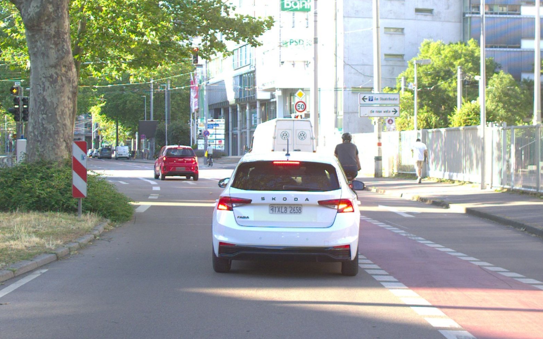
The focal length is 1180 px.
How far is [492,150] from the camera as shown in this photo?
3641 cm

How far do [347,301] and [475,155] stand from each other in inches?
1184

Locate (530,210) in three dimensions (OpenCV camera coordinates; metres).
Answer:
(5.78, 0.92, 26.46)

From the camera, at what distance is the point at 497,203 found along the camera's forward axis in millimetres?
29715

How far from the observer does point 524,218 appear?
2426 cm

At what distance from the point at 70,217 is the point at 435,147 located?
25.5 metres

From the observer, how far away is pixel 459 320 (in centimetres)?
1057

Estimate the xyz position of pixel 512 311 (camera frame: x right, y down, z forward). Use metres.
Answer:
(2.28, 1.33, 11.18)

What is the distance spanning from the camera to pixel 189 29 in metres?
32.6

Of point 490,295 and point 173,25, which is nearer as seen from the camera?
point 490,295

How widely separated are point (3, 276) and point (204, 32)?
68.2ft

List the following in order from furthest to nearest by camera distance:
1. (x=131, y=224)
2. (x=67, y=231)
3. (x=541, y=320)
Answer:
(x=131, y=224) → (x=67, y=231) → (x=541, y=320)

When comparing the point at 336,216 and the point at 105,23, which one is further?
the point at 105,23

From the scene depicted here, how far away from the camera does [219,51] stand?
108ft

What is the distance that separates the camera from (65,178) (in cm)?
2243

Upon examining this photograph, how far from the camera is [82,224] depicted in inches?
757

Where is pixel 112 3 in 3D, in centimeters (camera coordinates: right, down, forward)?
(-394, -408, 2914)

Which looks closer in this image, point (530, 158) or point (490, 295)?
point (490, 295)

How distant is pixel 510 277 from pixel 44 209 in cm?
1012

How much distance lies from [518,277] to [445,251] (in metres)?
3.37

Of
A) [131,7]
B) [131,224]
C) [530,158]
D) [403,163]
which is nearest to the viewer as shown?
[131,224]

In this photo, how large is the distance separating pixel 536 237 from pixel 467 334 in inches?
469

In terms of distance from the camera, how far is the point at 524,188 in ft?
112
